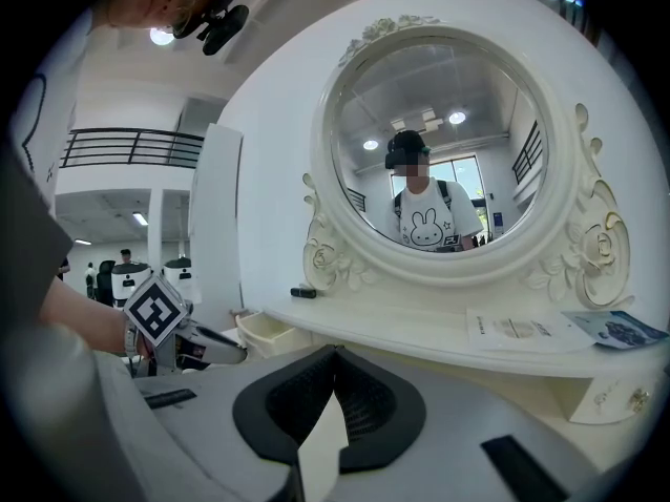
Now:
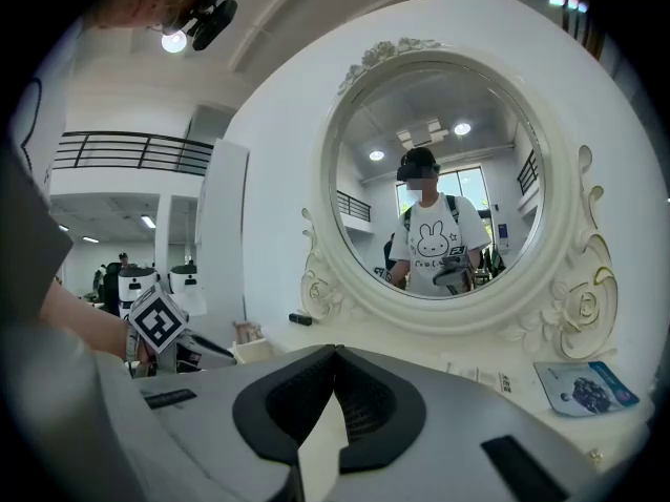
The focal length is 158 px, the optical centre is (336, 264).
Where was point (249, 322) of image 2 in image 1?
[246, 309]
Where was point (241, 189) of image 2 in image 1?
[234, 174]
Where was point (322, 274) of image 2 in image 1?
[327, 240]
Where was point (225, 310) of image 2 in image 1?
[221, 299]
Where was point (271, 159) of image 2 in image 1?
[266, 138]
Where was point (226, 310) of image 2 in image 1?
[222, 299]
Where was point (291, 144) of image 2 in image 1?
[288, 120]
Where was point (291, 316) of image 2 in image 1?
[293, 291]
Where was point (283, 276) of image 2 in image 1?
[282, 253]
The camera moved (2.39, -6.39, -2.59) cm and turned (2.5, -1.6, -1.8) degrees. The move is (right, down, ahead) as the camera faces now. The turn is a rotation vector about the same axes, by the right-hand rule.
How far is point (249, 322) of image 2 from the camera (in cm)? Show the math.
Same point in image 1: (246, 309)
Lens distortion: too large to triangulate
Depth by eye ≈ 85.5 cm
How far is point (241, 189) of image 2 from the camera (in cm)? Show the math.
Same point in image 1: (234, 174)
Lens distortion: too large to triangulate
Depth by eye ≈ 92.2 cm
